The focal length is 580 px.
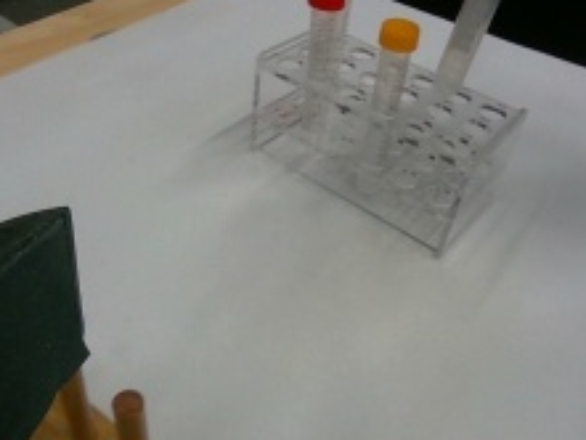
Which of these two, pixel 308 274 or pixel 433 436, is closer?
pixel 433 436

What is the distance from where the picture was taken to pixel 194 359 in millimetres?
284

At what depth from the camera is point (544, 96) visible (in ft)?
1.664

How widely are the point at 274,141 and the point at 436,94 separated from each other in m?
0.112

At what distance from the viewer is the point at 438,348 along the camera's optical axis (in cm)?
30.1

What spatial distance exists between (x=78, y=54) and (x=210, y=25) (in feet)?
0.427

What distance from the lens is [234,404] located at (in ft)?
0.879

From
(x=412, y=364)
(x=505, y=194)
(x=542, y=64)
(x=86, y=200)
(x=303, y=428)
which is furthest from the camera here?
(x=542, y=64)

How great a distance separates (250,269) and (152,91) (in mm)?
200

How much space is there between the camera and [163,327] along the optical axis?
0.296 meters

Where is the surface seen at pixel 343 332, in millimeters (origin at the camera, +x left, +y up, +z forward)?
(-27, -59, 303)

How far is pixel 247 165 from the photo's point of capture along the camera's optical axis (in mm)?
398

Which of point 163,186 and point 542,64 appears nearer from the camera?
point 163,186

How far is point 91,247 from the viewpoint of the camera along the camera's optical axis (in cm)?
33.0

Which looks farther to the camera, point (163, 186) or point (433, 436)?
point (163, 186)

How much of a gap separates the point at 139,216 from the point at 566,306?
0.258 meters

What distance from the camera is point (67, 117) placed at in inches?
16.49

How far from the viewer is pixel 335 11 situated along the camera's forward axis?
319 mm

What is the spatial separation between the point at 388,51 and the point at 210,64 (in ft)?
0.747

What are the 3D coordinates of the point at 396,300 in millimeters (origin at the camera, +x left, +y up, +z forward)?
(-58, -45, 322)

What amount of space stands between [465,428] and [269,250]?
0.470ft

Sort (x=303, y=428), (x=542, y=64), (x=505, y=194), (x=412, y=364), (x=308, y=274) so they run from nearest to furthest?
(x=303, y=428)
(x=412, y=364)
(x=308, y=274)
(x=505, y=194)
(x=542, y=64)

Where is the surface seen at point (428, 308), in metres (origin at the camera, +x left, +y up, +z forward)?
(-0.075, -0.049, 0.320)
